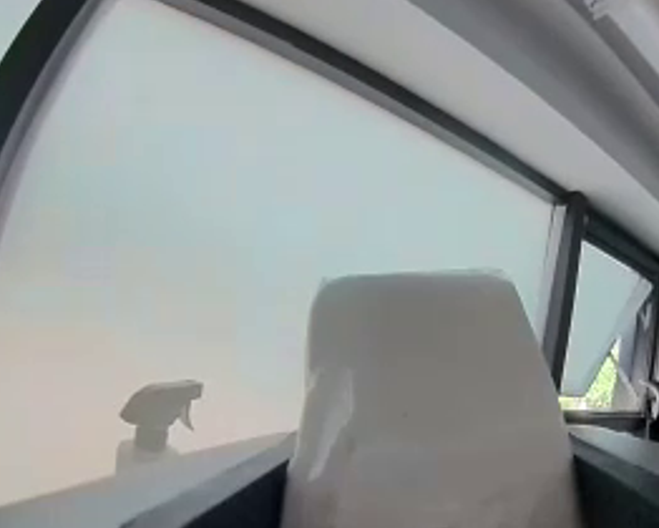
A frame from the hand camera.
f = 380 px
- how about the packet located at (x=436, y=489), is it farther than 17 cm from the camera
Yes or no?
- No.
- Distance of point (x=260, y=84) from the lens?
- Approx. 94.5 cm.
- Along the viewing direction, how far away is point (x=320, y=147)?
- Approx. 99.5 cm.
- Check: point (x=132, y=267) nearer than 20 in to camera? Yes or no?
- No.
